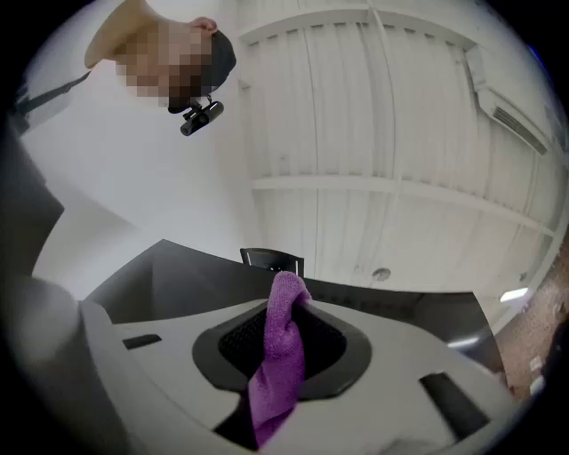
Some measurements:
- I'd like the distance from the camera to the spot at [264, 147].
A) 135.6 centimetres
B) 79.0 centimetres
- A)
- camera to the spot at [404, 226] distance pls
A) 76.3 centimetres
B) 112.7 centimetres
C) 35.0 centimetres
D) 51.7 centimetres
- B)
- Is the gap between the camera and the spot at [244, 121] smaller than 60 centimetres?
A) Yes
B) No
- B)
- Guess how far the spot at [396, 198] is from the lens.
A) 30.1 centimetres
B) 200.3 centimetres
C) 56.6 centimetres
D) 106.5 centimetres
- D)
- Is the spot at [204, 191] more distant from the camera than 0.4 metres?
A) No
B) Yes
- B)
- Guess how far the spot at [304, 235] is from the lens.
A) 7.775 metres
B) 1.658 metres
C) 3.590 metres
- B)
